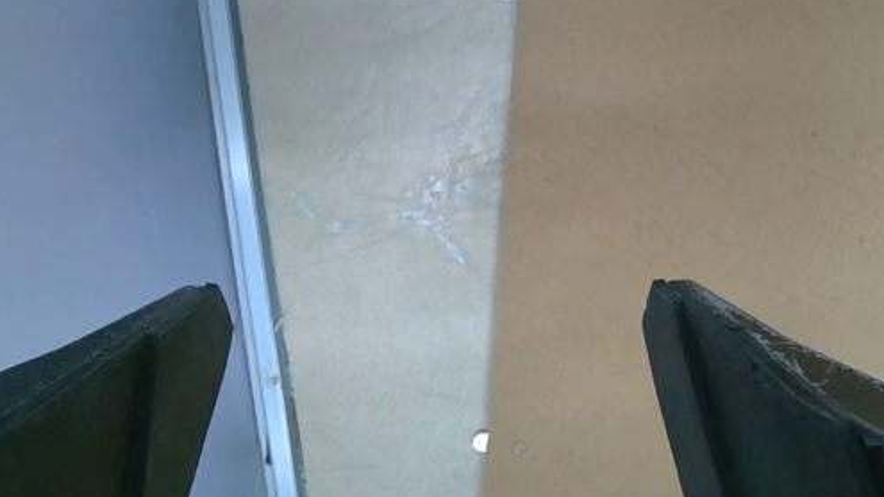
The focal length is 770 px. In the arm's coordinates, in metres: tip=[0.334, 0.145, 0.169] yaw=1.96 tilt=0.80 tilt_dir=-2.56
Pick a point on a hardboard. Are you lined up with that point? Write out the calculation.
Hardboard: pixel (870, 92)
Going straight down, the gripper lands at: (532, 214)
Offset right in the image ≈ 0.121 m
Offset up in the image ≈ 0.047 m
Image right, in the arm's axes = (cos(yaw), sin(yaw)) = (cos(1.96), sin(1.96)) = (-0.379, 0.925)
Image up, in the arm's axes = (-sin(yaw), cos(yaw)) = (-0.925, -0.379)
Move = offset right * image right + offset up * image up = 0.121 * (-0.379, 0.925) + 0.047 * (-0.925, -0.379) = (-0.089, 0.094) m
Target = tip + move = (0.334, 0.145) + (-0.089, 0.094) = (0.245, 0.239) m
Length of the move = sqrt((-0.089)^2 + 0.094^2) = 0.129 m
Lined up (within 0.02 m)? 0.129 >= 0.02, so no
